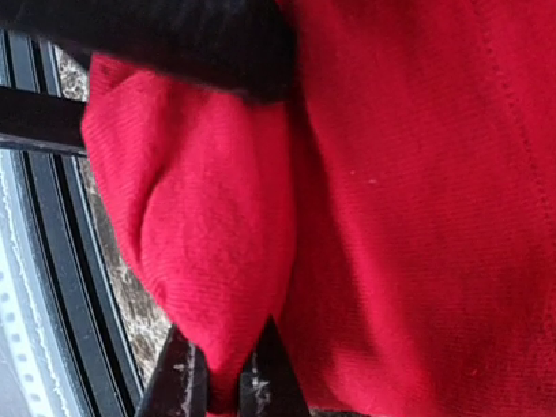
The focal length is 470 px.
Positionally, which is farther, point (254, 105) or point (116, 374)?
point (116, 374)

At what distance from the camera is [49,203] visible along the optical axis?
0.530 feet

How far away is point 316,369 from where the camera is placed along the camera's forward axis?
82 millimetres

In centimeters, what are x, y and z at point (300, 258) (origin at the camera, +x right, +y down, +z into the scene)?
(0.4, 0.9, 8.1)

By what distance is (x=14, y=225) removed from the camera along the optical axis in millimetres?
179

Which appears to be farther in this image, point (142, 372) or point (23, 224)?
point (23, 224)

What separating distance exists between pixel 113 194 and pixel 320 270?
1.44 inches

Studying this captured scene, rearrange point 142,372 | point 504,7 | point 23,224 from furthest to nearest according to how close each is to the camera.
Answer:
point 23,224
point 142,372
point 504,7

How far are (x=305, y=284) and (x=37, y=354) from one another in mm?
166

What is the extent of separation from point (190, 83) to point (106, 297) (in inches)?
4.02

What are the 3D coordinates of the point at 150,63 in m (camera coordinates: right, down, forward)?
(-0.017, -0.019, 0.058)

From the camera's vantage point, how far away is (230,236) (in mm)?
66

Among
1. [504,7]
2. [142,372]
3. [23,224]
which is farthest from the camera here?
[23,224]

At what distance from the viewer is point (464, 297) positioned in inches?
2.47

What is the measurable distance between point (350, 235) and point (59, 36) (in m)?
0.051

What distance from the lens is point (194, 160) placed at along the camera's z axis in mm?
68

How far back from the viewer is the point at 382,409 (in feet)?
0.252

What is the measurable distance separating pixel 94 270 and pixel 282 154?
0.330 ft

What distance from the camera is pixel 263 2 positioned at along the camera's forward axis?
66 millimetres

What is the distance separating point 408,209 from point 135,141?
4.2 centimetres

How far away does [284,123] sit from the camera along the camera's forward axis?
7.4 centimetres

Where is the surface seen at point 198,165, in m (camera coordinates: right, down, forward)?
(-0.012, -0.006, 0.067)

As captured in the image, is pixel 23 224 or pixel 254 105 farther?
pixel 23 224
